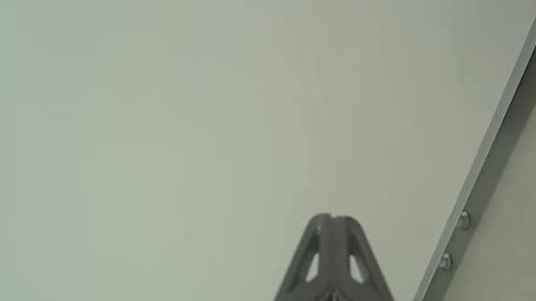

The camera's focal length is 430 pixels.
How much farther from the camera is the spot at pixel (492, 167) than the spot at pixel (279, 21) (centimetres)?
15.8 centimeters
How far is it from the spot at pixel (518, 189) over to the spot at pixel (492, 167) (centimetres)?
9.0 centimeters
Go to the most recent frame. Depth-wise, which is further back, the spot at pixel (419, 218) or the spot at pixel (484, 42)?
The spot at pixel (419, 218)
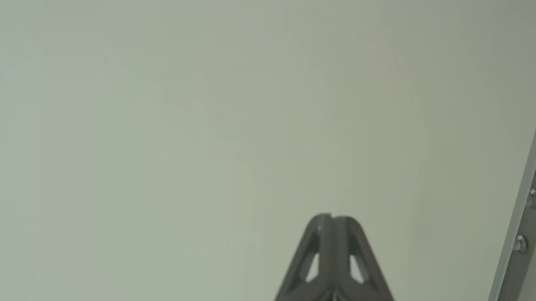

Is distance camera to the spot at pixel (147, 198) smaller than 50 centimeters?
No
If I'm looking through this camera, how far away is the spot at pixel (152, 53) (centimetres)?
61.8 centimeters
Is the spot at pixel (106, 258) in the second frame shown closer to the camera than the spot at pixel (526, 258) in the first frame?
No
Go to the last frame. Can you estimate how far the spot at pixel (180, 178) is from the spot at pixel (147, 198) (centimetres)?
6.5 centimeters
